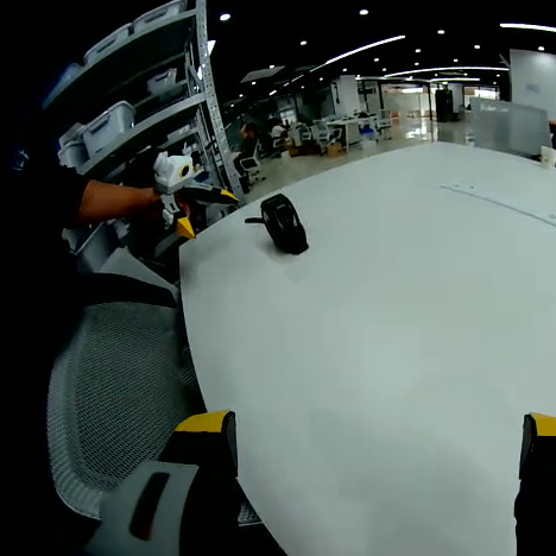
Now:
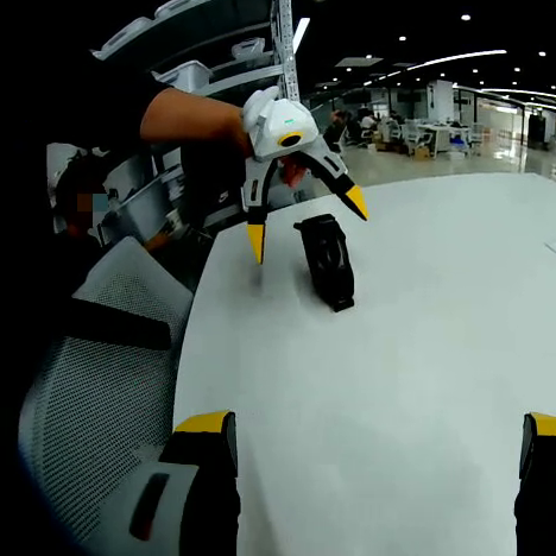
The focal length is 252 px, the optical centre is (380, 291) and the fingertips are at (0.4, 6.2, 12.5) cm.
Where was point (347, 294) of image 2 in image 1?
[303, 243]
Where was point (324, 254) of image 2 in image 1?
[283, 217]
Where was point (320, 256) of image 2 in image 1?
[280, 218]
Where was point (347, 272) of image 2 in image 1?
[300, 229]
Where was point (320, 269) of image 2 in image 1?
[280, 229]
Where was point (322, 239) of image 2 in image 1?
[279, 205]
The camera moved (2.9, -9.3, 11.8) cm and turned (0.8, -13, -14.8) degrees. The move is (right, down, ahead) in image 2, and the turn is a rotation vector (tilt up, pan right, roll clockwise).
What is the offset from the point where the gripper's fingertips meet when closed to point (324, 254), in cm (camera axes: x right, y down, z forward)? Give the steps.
Same point in image 1: (283, 217)
Lens distortion: too large to triangulate
Depth by eye ≈ 27.1 cm
Right of the camera = (x − centre x) × depth / focal length = (324 − 380) × 27.1 / 252 = -6.0 cm
Down from the camera = (y − centre y) × depth / focal length = (254 − 291) × 27.1 / 252 = -4.0 cm
From the fingertips = (right, down, depth) − fingertips = (-6.0, -4.0, 27.1) − (0.4, 6.2, 12.5) = (-6.4, -10.2, 14.6) cm
Is that point where the fingertips would close? no
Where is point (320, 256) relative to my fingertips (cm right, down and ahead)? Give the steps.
Same point in image 1: (280, 218)
Lens distortion: too large to triangulate
Depth by eye ≈ 27.0 cm
Right of the camera ≈ -6.6 cm
Down from the camera ≈ -3.9 cm
From the fingertips = (right, down, depth) − fingertips = (-6.6, -3.9, 27.0) − (0.4, 6.2, 12.5) = (-7.0, -10.1, 14.5) cm
Is that point where the fingertips would close? no
